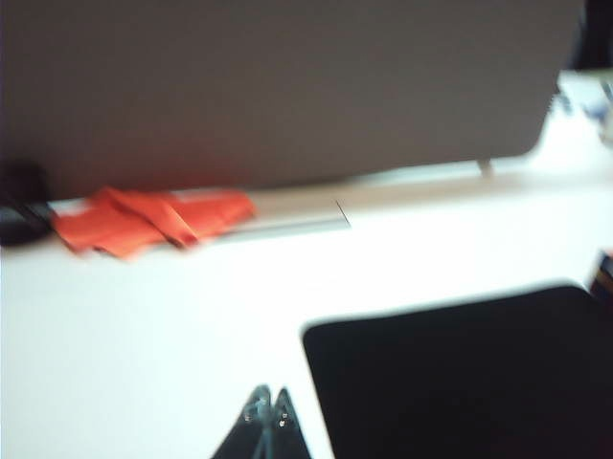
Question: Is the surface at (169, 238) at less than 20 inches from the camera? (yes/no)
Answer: No.

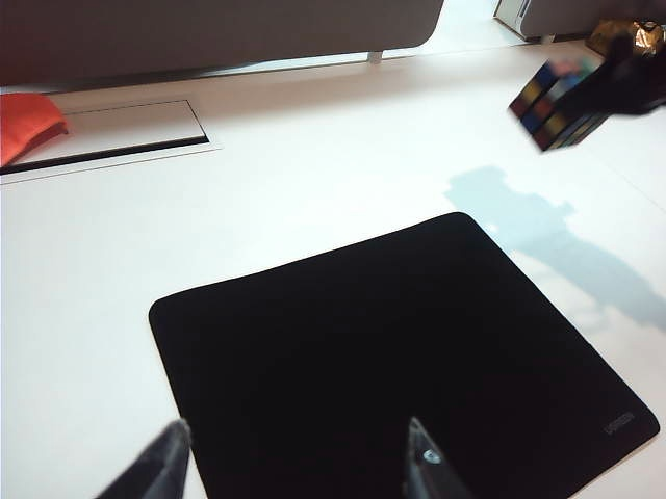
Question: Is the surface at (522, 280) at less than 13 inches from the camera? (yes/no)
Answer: No.

